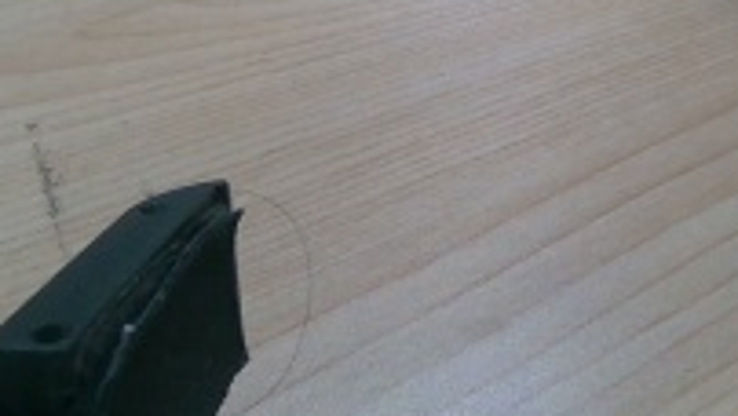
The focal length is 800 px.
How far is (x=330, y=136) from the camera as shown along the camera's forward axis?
0.647 ft

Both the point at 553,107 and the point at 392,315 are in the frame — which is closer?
the point at 392,315

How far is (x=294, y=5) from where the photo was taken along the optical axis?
8.72 inches

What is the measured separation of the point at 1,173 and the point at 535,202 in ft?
0.410

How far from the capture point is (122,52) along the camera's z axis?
213 millimetres

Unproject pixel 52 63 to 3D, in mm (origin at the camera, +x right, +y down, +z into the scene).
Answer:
(-80, -37, 212)

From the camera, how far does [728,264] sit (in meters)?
0.175

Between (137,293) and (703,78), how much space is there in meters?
0.175

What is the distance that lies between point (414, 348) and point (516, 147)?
58 mm

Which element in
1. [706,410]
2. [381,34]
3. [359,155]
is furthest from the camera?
[381,34]

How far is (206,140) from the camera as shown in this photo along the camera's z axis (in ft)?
0.649

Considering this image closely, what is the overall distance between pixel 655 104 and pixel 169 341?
0.517 feet

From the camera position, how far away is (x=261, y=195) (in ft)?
0.619

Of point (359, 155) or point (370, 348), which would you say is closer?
point (370, 348)

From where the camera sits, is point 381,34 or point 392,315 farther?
point 381,34

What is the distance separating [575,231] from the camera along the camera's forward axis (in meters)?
0.181

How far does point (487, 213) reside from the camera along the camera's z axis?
18.4 centimetres

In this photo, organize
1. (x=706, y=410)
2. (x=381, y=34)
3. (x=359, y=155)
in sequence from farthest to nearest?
(x=381, y=34)
(x=359, y=155)
(x=706, y=410)

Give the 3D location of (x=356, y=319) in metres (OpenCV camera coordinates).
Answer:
(-0.002, 0.024, 0.171)

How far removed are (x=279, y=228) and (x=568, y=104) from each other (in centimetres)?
8.0

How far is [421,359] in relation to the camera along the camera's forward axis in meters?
0.166

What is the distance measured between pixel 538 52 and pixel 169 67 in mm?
97

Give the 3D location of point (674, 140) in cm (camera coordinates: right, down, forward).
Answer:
(7.8, -1.7, 19.4)
